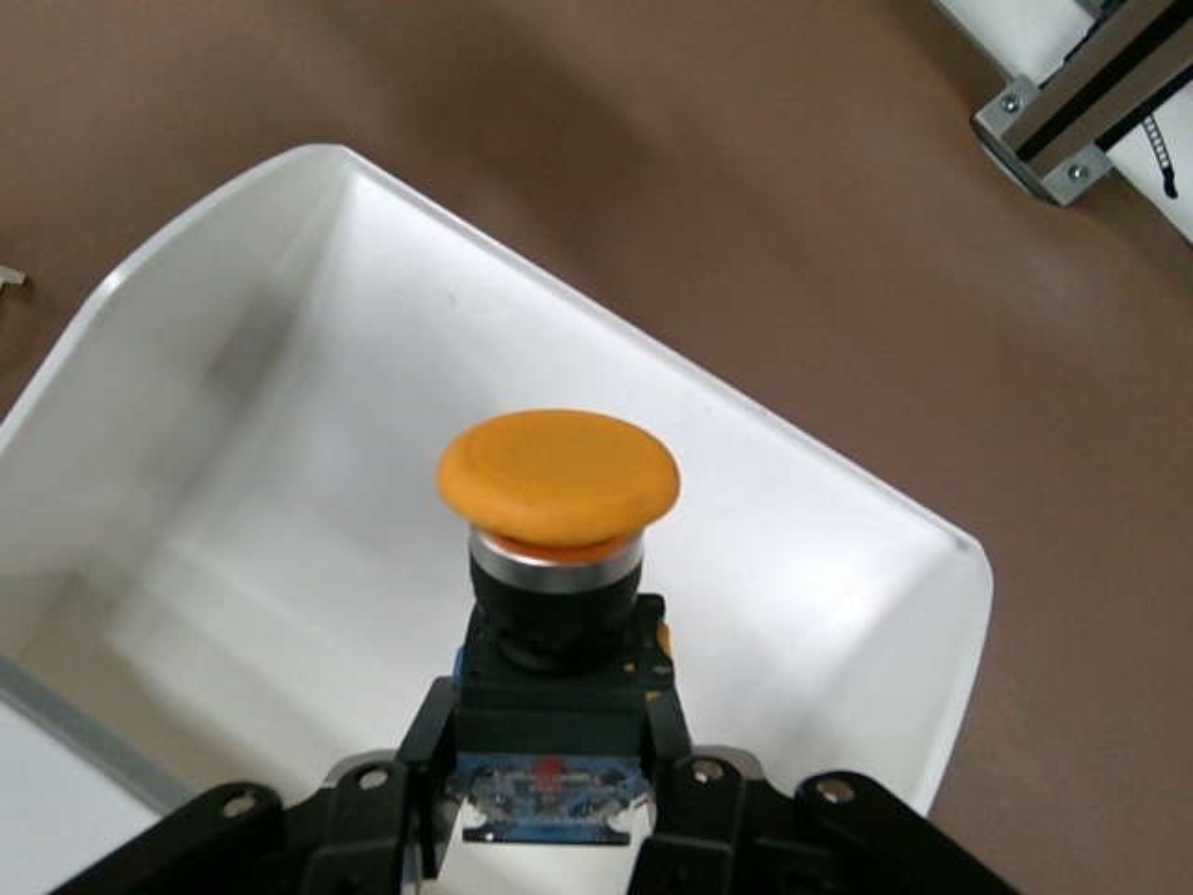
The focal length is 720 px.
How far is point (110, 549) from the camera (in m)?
0.246
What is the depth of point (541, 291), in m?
0.241
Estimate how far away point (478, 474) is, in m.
0.111
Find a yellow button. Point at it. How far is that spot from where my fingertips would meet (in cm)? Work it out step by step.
Where the fingertips would meet: at (553, 713), depth ≈ 16.4 cm
Yellow button: at (535, 476), depth ≈ 11.2 cm
Forward = object depth - fingertip depth = 11.2 - 16.4 = -5.2 cm
Right of the fingertips ≈ 0.1 cm
Down from the fingertips ≈ -5.6 cm
Distance = √(forward² + right² + down²) = √((-5.2)² + 0.1² + (-5.6)²) = 7.6 cm
